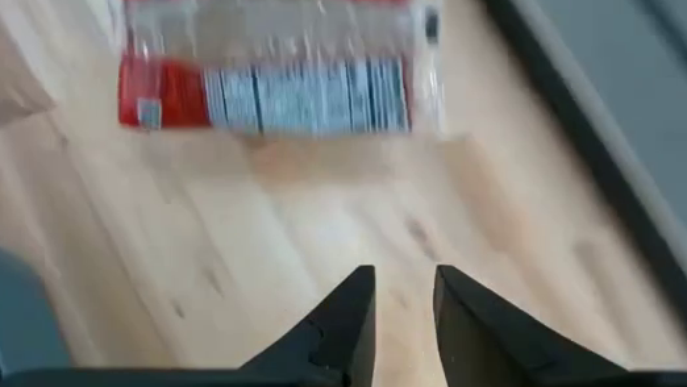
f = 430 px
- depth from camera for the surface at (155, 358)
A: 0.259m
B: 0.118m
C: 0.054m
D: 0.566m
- A: 0.259m
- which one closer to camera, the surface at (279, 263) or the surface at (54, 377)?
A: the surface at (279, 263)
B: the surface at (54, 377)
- B: the surface at (54, 377)
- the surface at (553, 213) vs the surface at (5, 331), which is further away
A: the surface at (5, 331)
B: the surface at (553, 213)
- B: the surface at (553, 213)
